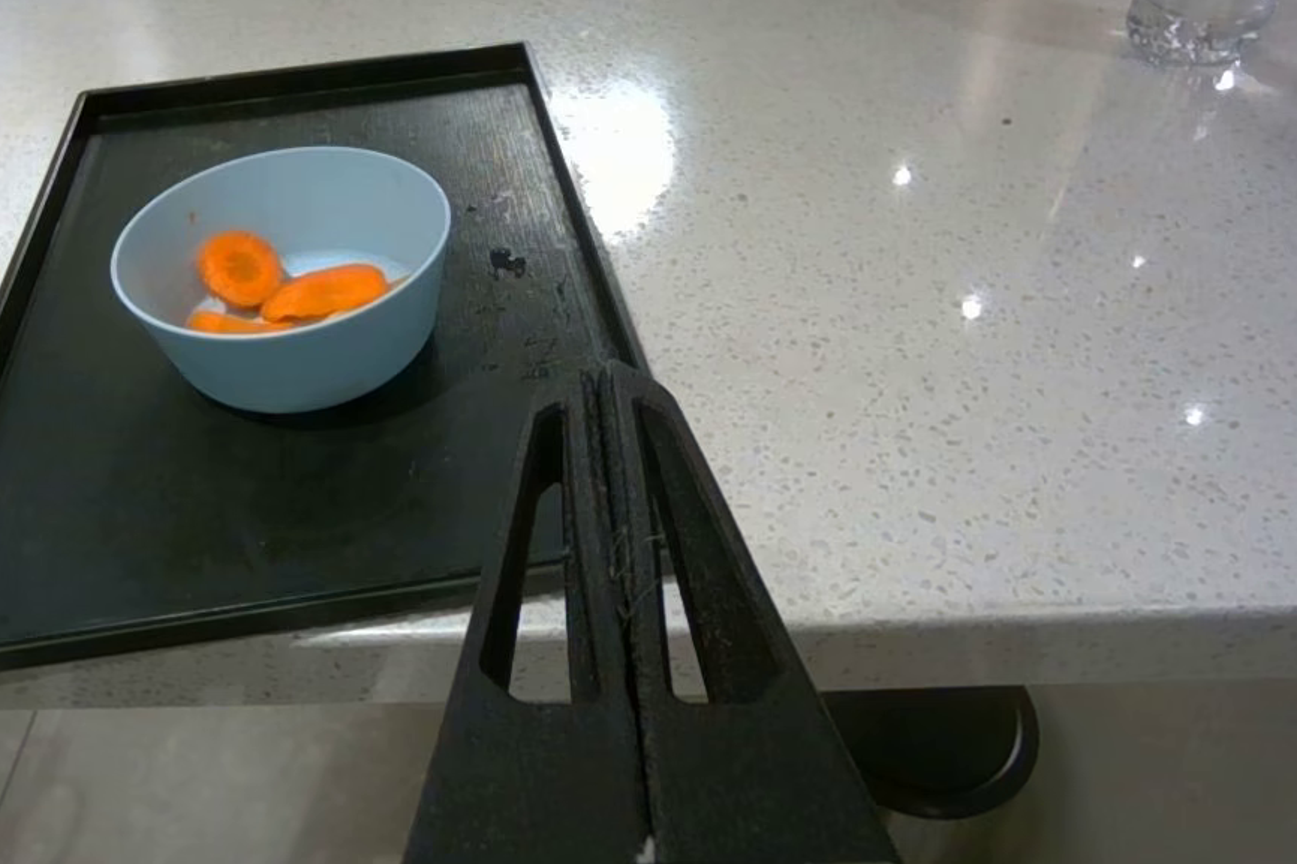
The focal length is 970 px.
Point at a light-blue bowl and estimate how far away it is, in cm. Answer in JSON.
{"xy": [340, 204], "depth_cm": 38.9}
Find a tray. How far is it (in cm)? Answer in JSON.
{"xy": [140, 518], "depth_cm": 30.4}
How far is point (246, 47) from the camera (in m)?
0.55
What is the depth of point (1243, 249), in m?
0.39
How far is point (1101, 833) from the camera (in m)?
0.79
